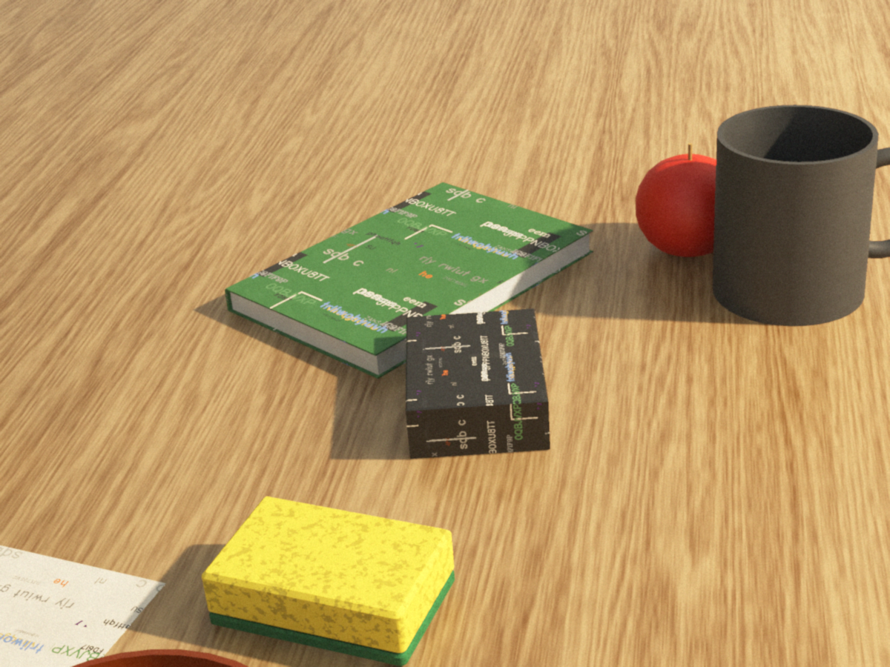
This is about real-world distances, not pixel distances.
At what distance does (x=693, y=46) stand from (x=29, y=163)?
1.795ft

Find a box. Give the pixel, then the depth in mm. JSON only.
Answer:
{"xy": [475, 385], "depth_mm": 706}

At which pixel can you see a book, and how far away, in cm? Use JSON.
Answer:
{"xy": [406, 273], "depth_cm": 84.5}

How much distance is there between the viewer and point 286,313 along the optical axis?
812mm

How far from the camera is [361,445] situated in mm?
719

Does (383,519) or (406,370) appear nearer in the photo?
(383,519)

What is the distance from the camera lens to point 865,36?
3.930ft

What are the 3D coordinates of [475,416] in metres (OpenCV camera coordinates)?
(0.014, 0.040, 0.693)

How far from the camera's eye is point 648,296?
83.3 cm

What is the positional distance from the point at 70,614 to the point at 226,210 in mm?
412

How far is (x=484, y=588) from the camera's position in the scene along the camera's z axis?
2.024ft

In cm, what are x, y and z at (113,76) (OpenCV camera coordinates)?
(-28.5, -22.1, 123.8)

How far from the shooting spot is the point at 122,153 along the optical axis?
108.2 cm

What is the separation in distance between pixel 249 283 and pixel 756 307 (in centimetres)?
29.3

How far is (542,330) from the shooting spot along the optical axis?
80.7 cm

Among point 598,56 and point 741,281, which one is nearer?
point 741,281

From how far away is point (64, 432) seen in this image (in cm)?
74.8

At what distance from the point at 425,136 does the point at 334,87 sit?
14.2 centimetres

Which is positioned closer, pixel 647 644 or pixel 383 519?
pixel 647 644
